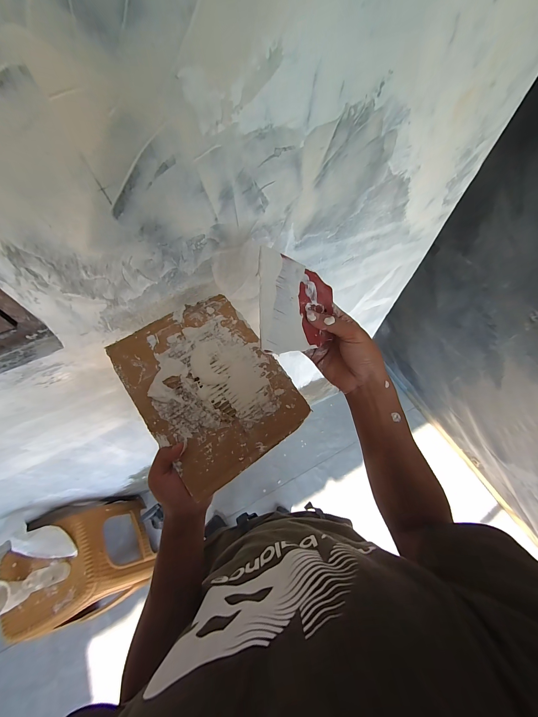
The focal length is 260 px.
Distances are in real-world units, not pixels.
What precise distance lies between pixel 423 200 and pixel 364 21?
1.160 feet

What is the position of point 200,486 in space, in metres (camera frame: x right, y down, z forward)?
(-0.084, 0.158, 0.324)

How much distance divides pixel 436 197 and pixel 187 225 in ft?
1.79

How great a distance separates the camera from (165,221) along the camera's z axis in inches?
13.77

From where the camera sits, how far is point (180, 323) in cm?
39.3

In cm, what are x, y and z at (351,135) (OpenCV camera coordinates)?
(11.8, -32.0, 37.5)

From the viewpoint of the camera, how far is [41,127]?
0.24 metres

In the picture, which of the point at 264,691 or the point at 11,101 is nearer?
the point at 264,691

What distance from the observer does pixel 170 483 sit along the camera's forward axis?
0.31m

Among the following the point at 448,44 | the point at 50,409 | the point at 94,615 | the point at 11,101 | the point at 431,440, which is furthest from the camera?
the point at 431,440

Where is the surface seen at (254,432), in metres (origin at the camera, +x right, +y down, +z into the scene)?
(-0.020, 0.099, 0.348)

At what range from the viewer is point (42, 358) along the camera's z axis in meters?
0.43

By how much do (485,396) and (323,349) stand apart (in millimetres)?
1068

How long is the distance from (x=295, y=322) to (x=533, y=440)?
45.84 inches

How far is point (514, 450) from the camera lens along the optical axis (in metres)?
1.05

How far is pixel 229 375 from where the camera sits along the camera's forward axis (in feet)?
1.20

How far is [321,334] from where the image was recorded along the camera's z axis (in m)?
0.33

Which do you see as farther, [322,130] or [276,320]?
[322,130]

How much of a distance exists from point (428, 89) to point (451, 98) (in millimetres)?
58

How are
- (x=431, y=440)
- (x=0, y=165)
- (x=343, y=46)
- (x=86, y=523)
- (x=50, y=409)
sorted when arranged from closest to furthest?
(x=0, y=165) < (x=343, y=46) < (x=50, y=409) < (x=86, y=523) < (x=431, y=440)

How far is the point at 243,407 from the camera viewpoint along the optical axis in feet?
1.16

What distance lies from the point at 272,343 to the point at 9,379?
1.455 feet
